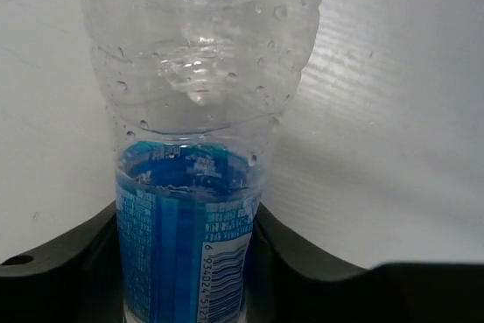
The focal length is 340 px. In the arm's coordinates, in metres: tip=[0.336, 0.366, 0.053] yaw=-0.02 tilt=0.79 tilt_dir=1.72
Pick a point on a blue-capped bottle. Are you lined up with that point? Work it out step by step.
Blue-capped bottle: at (202, 31)
Spot straight below the gripper: (189, 199)
Error right in the image ≈ 0.000 m
Error up in the image ≈ 0.077 m
Image right, in the arm's axes = (cos(yaw), sin(yaw)) = (cos(-0.02), sin(-0.02)) = (1.000, -0.020)
Image up, in the arm's axes = (-sin(yaw), cos(yaw)) = (0.020, 1.000)
Move = error right × image right + error up × image up = 0.000 × (1.000, -0.020) + 0.077 × (0.020, 1.000) = (0.002, 0.077) m
Goal = tip + move = (0.336, 0.366) + (0.002, 0.077) = (0.338, 0.443) m
Distance to move = √(0.002² + 0.077²) = 0.077 m
Lined up (within 0.02 m)? 0.077 ≥ 0.02, so no
